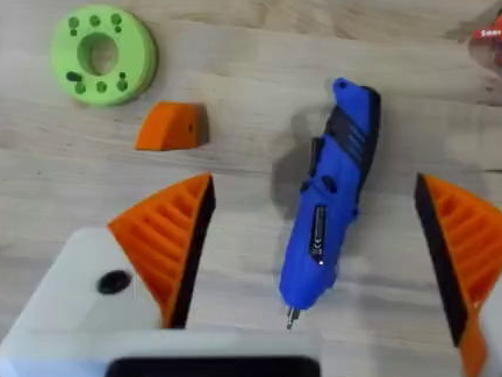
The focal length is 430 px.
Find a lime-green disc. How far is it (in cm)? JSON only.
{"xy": [95, 22], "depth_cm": 37.4}
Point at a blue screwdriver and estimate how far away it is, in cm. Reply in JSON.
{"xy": [344, 149], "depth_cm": 35.6}
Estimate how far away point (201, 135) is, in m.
0.395
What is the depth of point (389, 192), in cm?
39.5
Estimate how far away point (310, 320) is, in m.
0.408
